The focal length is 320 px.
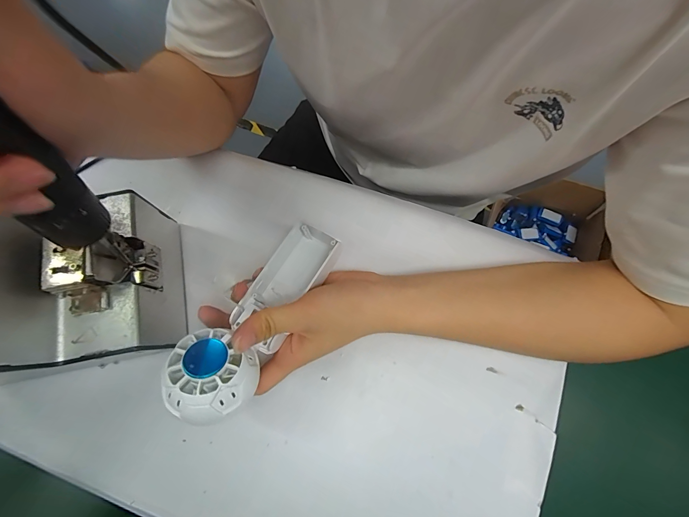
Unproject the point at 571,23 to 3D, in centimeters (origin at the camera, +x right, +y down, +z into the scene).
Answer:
(11.7, -12.2, 16.4)

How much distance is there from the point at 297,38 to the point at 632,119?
24.4cm

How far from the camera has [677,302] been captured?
0.707ft

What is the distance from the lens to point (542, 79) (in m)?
0.196

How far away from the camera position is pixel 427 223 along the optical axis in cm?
33.3

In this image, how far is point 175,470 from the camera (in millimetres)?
269

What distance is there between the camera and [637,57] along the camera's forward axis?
16.1cm

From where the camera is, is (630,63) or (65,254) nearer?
(630,63)

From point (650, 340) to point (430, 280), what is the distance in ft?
0.521

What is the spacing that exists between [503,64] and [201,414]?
288mm

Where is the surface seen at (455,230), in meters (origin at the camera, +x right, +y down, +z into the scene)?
(0.113, -0.029, 0.325)

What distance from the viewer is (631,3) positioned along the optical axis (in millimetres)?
149

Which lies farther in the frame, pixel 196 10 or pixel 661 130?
pixel 196 10

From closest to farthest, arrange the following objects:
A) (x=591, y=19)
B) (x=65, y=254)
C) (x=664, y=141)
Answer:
(x=591, y=19) < (x=664, y=141) < (x=65, y=254)

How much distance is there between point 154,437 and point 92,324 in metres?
0.123

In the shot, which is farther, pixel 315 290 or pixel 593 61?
pixel 315 290

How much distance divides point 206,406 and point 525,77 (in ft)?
0.936

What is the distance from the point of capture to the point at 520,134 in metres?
0.243

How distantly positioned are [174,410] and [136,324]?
0.071 m

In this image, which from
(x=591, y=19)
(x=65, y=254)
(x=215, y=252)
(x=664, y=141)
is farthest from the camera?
(x=215, y=252)

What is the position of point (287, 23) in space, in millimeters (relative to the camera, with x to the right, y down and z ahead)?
(-45, -189, 255)

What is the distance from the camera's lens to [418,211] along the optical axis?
342mm

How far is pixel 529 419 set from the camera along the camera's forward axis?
27.8cm
